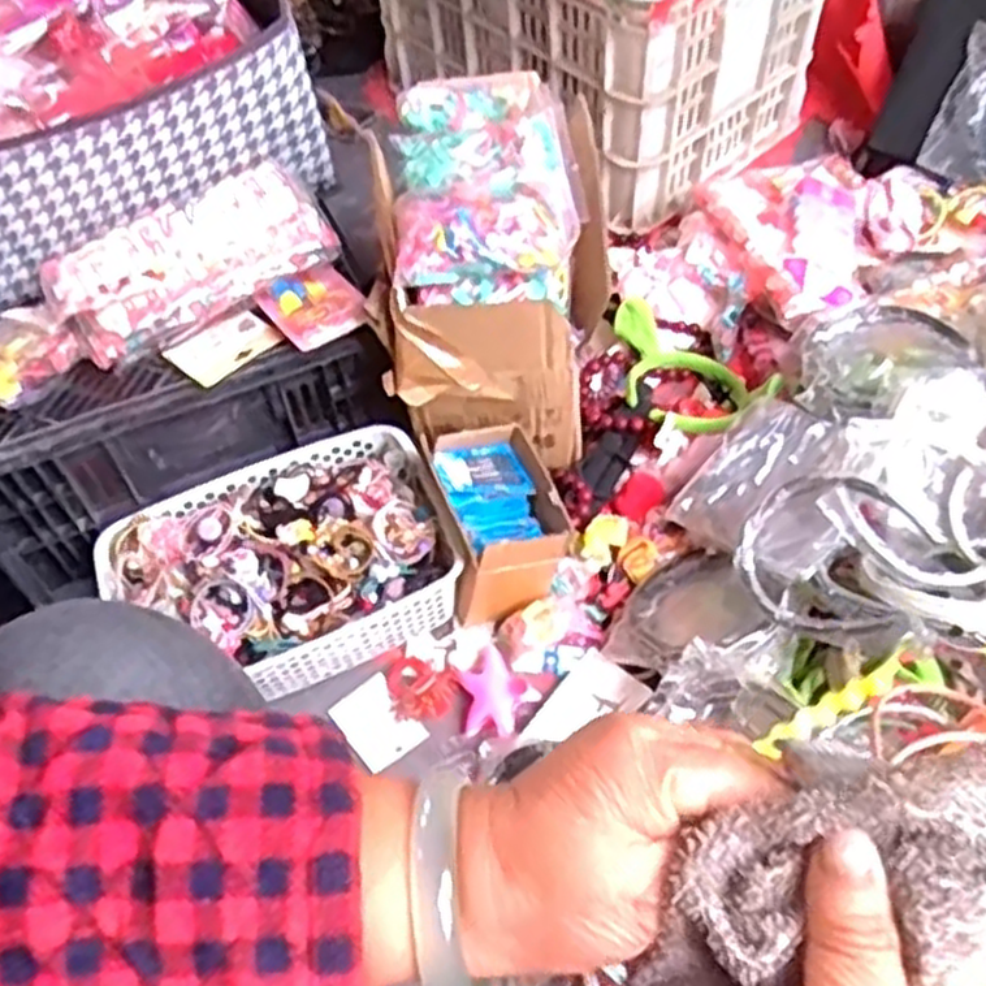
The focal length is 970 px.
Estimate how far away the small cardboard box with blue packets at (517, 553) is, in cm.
87.3
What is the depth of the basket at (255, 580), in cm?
86.2
